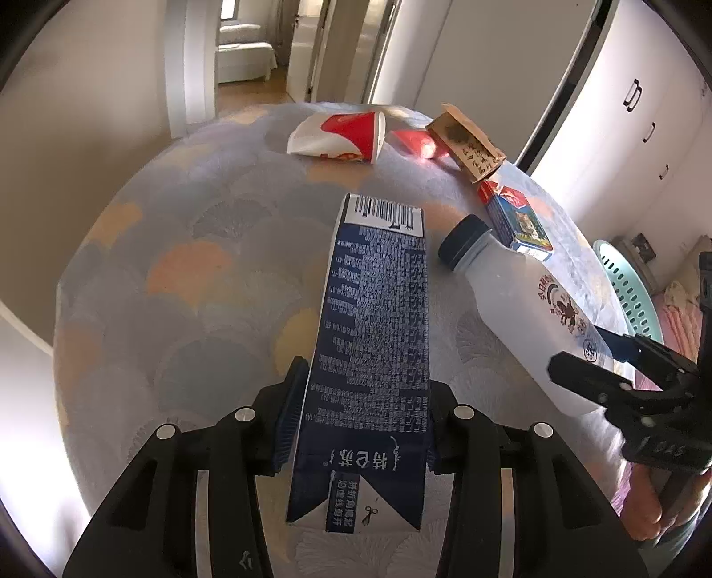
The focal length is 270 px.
the spot at (x=215, y=329) z distance from camera - 12 cm.
straight-line distance the spot at (x=365, y=349) to the spot at (x=229, y=376) - 7 cm.
est. distance the spot at (x=215, y=329) to the spot at (x=422, y=424) - 10 cm.
distance from the spot at (x=145, y=222) to the spot at (x=135, y=182) - 6 cm.
sensor-to-spot at (x=365, y=349) distance - 9 cm.
depth at the spot at (x=145, y=222) - 14 cm.
nearer to lens (the spot at (x=323, y=360) / the spot at (x=229, y=376)) - The spot at (x=323, y=360).
distance from camera to the spot at (x=422, y=424) - 7 cm.
